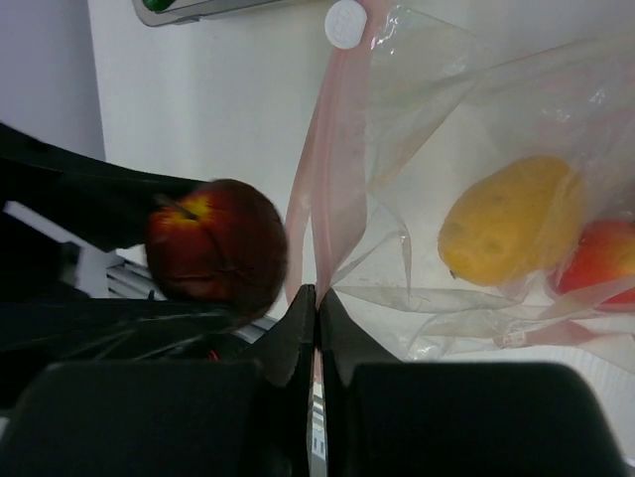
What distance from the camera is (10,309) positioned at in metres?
0.12

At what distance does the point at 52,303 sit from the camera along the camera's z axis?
0.13 metres

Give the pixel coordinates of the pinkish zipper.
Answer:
(320, 149)

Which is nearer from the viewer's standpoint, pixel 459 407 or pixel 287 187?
pixel 459 407

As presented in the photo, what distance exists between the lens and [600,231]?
26.5 centimetres

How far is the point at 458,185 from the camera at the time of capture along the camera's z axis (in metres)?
0.33

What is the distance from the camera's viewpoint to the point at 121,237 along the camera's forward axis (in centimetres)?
19.4

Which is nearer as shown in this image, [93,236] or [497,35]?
[93,236]

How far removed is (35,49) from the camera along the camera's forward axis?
2.009ft

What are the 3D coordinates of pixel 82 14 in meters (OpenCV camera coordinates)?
(-0.405, -0.387, 0.651)

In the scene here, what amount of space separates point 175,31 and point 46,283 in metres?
0.45

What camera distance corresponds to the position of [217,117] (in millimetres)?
490

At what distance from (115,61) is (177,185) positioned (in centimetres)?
56.2

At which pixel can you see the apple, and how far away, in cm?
(216, 253), 15.2 cm

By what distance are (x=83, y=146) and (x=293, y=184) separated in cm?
48.5

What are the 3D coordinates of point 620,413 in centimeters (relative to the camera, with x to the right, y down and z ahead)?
(22.7, 12.9, 29.1)

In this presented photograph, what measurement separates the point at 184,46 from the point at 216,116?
0.11m

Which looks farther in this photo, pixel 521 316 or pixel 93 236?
pixel 521 316

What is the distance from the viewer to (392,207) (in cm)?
36.3
